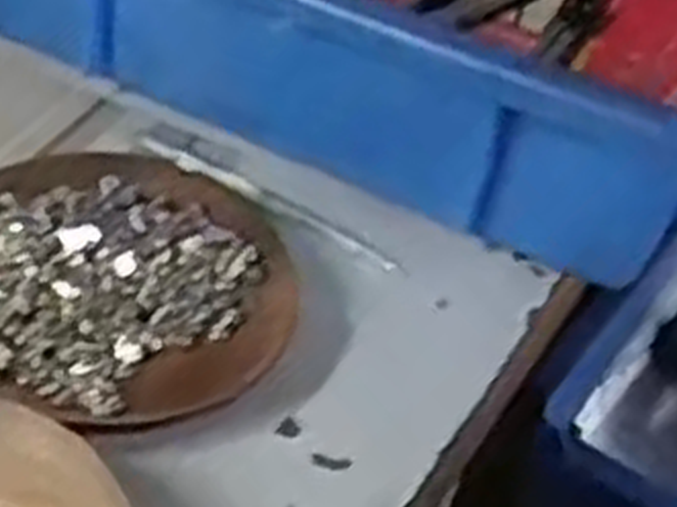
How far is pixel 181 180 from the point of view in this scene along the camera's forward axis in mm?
448

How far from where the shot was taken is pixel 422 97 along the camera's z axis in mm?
437

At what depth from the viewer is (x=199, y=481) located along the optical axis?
14.56 inches

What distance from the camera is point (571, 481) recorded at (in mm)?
556

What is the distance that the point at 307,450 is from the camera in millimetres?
389

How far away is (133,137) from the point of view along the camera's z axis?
483mm

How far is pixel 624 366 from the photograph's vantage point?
0.635 m

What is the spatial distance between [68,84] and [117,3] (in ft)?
0.144

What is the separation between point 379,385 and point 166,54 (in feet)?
0.487

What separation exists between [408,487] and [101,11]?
0.207 m

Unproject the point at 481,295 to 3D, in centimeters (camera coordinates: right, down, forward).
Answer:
(4.5, 1.4, 45.0)

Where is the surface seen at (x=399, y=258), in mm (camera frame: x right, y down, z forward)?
(20, 2, 460)

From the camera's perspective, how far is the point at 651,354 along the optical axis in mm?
666

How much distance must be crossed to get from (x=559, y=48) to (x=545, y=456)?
0.530 feet

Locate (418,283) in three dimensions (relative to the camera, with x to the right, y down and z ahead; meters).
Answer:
(0.025, 0.010, 0.454)

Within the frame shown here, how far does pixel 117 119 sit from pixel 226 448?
0.165 metres

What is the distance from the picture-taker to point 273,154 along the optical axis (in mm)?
494
